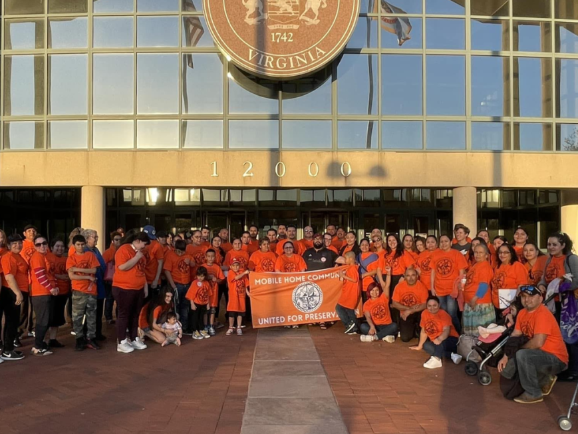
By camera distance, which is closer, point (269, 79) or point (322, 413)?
point (322, 413)

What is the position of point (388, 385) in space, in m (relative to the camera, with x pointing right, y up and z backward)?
(1.13, -1.91, -6.44)

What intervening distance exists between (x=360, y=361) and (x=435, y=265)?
2.09 m

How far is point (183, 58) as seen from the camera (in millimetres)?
15049

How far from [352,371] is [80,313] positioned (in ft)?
13.4

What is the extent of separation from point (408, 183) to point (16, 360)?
1036cm

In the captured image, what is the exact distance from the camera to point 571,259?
21.4 feet

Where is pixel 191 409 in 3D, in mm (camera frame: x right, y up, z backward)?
(-950, -1871, -5516)

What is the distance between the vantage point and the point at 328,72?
49.4 feet

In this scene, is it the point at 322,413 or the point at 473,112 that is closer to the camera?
the point at 322,413

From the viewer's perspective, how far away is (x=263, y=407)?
5.56 meters

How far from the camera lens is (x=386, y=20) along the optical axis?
15.2 meters

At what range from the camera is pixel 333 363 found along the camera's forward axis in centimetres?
746

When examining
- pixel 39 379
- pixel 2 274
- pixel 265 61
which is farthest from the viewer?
pixel 265 61

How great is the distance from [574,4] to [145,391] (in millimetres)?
15620

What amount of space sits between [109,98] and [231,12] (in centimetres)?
394

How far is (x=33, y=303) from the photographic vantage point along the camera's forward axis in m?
8.17

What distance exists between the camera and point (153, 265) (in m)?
9.47

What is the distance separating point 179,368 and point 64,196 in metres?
15.7

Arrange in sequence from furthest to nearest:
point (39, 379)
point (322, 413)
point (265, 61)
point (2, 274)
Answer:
point (265, 61)
point (2, 274)
point (39, 379)
point (322, 413)

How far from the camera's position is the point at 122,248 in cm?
834

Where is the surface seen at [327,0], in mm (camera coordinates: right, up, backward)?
(988, 5541, -14500)

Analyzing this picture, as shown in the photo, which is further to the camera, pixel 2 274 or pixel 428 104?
pixel 428 104
